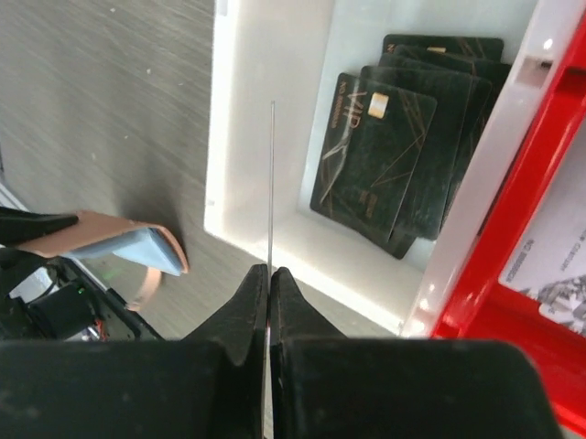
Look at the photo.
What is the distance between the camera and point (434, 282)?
14.3 cm.
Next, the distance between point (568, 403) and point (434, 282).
9.0 cm.
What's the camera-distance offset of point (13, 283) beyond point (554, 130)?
15.2 cm.
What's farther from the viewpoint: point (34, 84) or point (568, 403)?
Point (34, 84).
